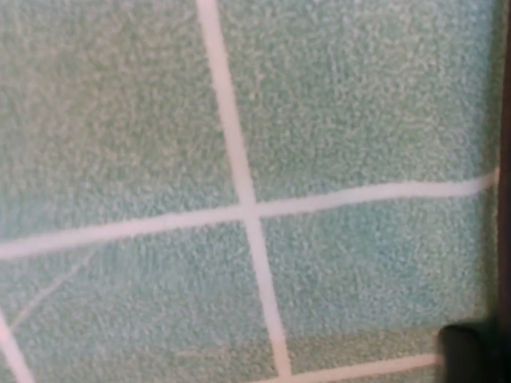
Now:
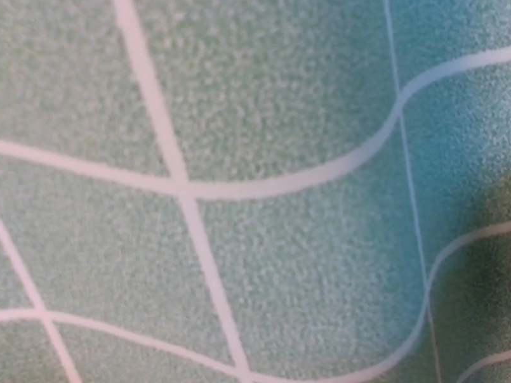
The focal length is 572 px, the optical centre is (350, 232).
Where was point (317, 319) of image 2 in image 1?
out of view
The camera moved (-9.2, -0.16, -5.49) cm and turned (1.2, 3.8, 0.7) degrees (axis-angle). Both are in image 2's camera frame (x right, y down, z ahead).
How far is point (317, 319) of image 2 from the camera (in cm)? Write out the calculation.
Same point in image 1: out of view, so can't triangulate
Depth by eye ≈ 11.2 cm
